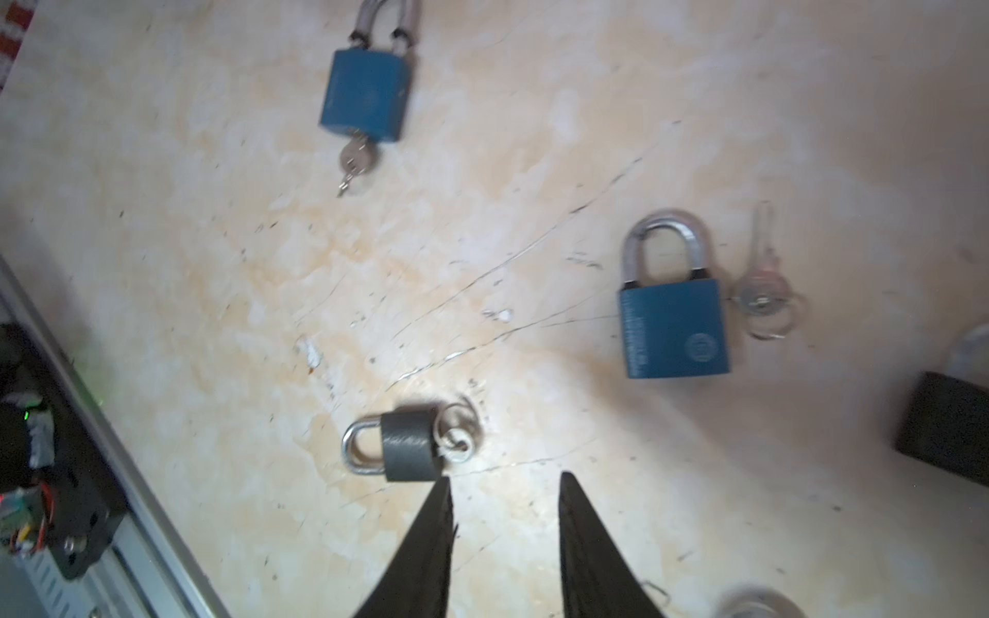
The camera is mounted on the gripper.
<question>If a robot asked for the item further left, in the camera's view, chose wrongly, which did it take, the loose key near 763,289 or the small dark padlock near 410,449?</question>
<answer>the loose key</answer>
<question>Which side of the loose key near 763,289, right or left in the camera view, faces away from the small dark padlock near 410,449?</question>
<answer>right</answer>
